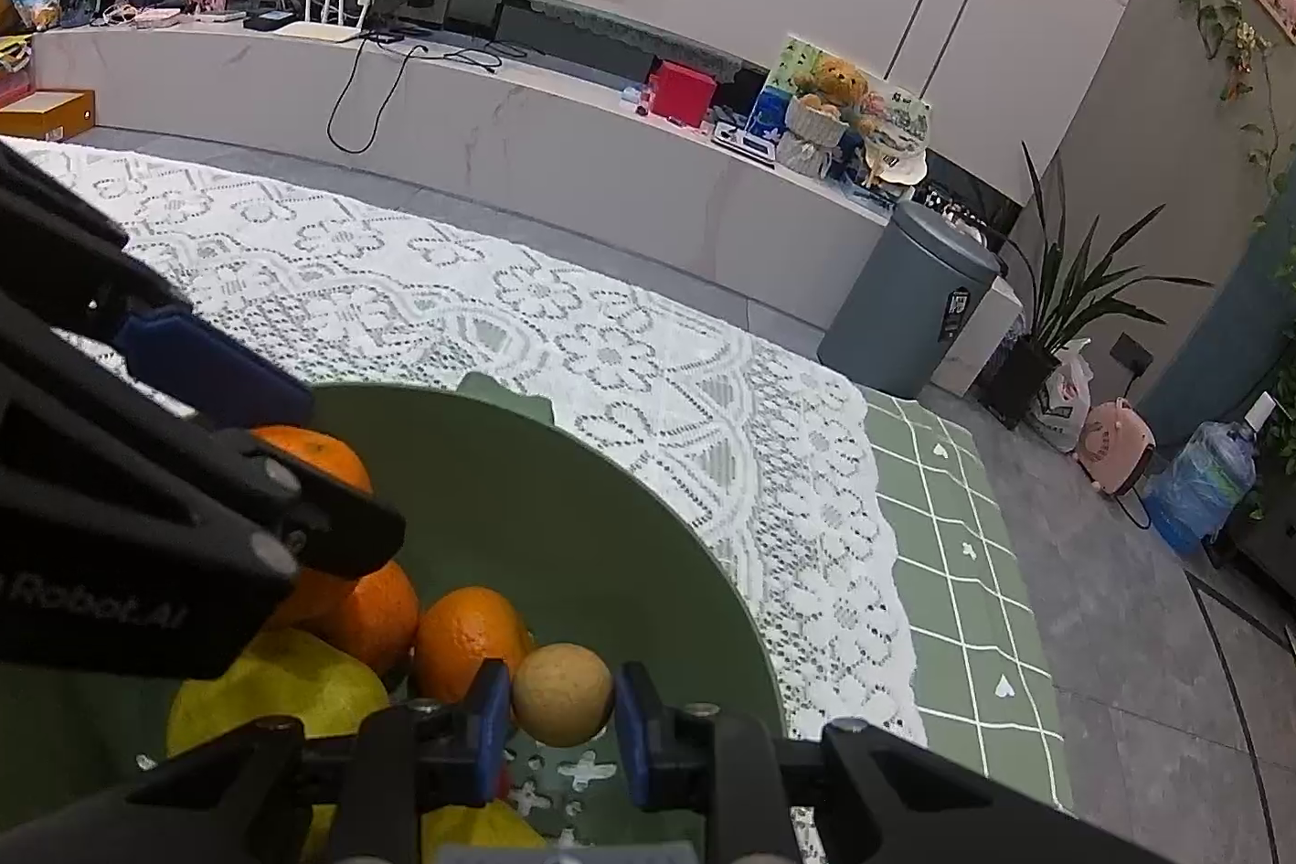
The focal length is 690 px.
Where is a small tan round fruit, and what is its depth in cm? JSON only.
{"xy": [562, 685], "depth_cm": 14.5}
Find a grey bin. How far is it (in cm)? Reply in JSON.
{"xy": [928, 272], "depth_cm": 111.3}
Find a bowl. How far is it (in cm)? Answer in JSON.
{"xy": [506, 504], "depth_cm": 22.3}
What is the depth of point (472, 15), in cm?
138.3
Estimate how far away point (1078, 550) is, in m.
1.259
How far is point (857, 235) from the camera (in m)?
1.315
